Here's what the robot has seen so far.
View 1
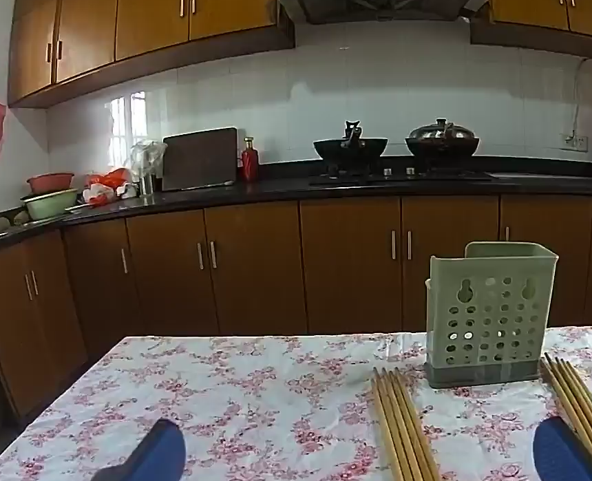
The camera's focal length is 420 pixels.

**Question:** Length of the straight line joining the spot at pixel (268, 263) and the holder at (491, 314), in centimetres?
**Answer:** 126 centimetres.

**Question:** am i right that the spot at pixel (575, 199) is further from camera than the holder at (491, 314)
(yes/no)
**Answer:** Yes.

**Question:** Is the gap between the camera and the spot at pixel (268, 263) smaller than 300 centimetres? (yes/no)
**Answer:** Yes.

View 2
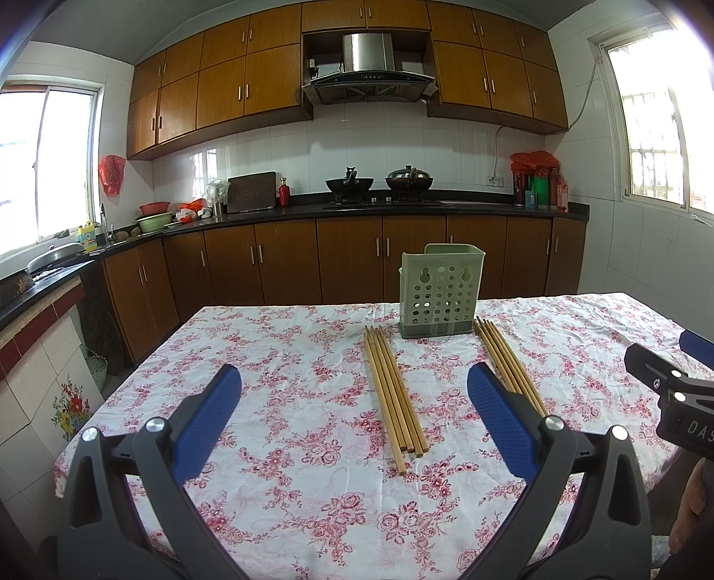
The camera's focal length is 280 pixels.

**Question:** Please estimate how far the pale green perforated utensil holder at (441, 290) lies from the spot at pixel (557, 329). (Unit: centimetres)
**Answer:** 26 centimetres.

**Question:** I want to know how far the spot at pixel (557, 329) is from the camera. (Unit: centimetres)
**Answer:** 41 centimetres.

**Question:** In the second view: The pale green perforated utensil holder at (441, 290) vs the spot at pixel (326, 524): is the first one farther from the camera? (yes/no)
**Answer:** Yes.

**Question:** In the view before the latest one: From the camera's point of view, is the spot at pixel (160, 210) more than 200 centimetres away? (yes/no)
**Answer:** No.

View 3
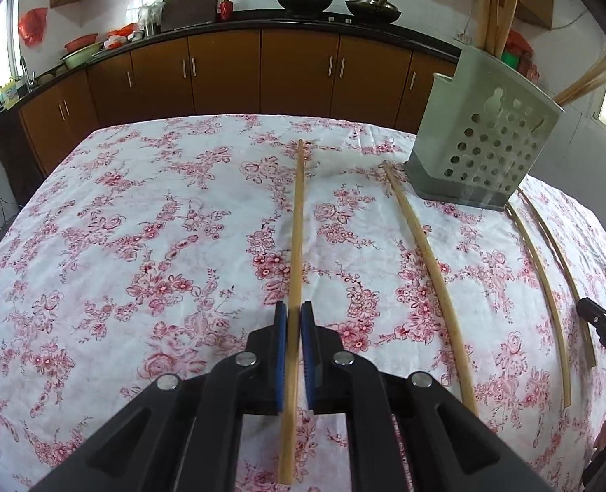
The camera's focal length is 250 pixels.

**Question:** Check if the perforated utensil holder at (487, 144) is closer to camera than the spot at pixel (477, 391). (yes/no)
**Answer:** No.

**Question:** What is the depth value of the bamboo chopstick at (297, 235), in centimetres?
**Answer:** 16 centimetres.

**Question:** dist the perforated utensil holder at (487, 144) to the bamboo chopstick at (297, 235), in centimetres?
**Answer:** 17 centimetres.

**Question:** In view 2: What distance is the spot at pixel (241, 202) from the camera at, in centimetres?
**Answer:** 190 centimetres.

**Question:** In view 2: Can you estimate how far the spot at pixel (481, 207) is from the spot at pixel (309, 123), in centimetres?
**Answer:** 137 centimetres.

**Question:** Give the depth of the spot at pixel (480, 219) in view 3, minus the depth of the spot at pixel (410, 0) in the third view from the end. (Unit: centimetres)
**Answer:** -138 centimetres.

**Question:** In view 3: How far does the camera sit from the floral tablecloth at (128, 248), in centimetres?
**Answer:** 14 centimetres.

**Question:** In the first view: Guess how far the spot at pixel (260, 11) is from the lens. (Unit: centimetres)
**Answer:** 161 centimetres.

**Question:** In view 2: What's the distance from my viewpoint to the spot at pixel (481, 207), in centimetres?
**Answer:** 148 centimetres.

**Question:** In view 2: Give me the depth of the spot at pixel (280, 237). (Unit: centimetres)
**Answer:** 151 centimetres.

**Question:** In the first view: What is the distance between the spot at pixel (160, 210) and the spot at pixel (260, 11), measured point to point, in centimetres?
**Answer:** 92 centimetres.

